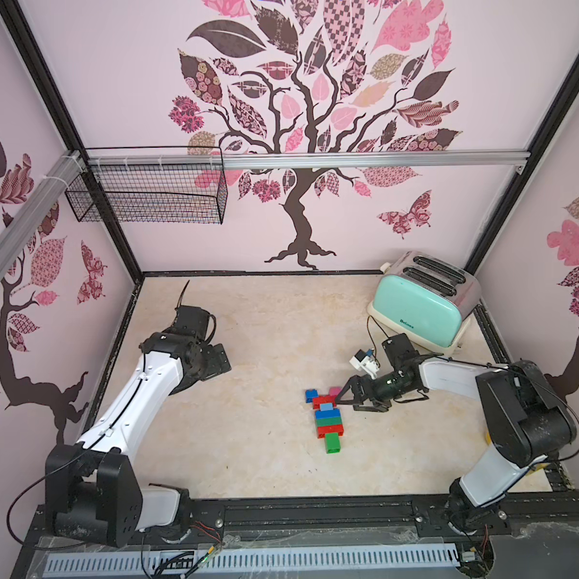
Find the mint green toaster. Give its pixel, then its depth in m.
(431, 302), 0.922 m
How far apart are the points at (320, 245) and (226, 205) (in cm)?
38.6
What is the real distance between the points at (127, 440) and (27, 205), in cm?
59.8
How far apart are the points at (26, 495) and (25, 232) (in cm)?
53.3
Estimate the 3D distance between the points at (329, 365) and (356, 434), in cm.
20.9
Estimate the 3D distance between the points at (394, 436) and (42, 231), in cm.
96.8
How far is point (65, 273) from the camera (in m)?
0.857
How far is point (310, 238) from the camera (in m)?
1.191
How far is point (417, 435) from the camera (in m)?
0.882
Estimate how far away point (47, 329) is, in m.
0.793
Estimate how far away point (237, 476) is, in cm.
81.7
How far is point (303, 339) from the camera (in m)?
1.065
